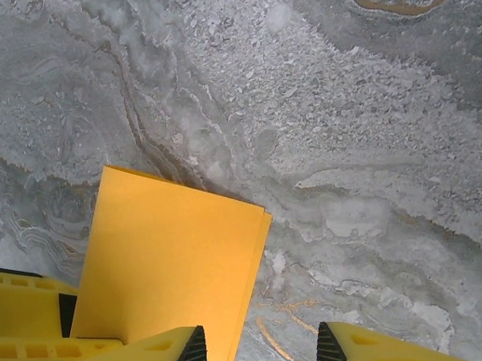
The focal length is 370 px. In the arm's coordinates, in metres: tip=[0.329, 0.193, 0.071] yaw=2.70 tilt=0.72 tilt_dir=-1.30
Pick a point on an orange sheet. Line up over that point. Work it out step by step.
Orange sheet: at (174, 252)
Going straight down, the gripper lands at: (333, 304)
Gap right in the image ≈ -0.073 m
Gap up in the image ≈ 0.020 m
Image right, in the arm's axes = (cos(yaw), sin(yaw)) = (cos(2.70), sin(2.70)) = (-0.904, 0.427)
Image up, in the arm's axes = (-sin(yaw), cos(yaw)) = (-0.427, -0.904)
Move = gap right × image right + gap up × image up = -0.073 × (-0.904, 0.427) + 0.020 × (-0.427, -0.904) = (0.057, -0.049) m
New position = tip + move = (0.329, 0.193) + (0.057, -0.049) = (0.386, 0.144) m
Distance to move = √(0.057² + (-0.049)²) = 0.075 m
Lined up already (within 0.02 m)? 0.075 ≥ 0.02, so no
